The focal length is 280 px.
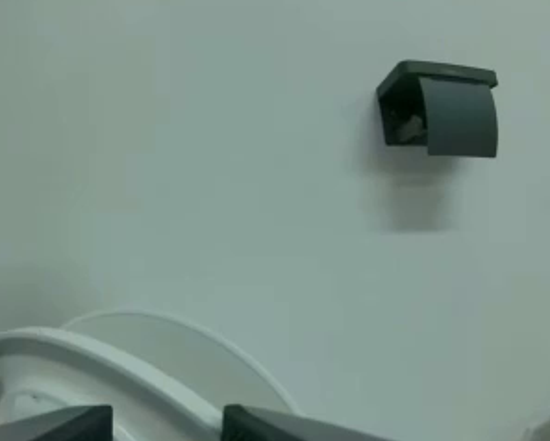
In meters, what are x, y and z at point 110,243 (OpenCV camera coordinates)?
(-0.299, 0.036, 0.453)

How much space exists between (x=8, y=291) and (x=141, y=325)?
0.557 meters

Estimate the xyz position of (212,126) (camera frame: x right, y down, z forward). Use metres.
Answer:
(-0.099, -0.162, 0.471)

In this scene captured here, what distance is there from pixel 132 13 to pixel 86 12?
118 millimetres

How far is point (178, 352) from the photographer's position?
0.182m

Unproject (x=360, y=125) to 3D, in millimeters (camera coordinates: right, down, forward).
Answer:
(145, -157, 489)

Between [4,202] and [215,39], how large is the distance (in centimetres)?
56.4

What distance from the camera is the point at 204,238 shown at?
1.533ft

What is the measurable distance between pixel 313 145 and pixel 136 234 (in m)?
0.341

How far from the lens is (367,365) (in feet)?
1.596

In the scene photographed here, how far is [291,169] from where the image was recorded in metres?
0.480

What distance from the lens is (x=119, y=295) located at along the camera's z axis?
1.489 ft

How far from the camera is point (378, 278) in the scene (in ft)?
1.605

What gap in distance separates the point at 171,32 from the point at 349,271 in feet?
1.735

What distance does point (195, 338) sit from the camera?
0.183 meters

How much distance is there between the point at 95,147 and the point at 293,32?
416 mm

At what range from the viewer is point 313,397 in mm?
479

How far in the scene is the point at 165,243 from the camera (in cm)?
46.2
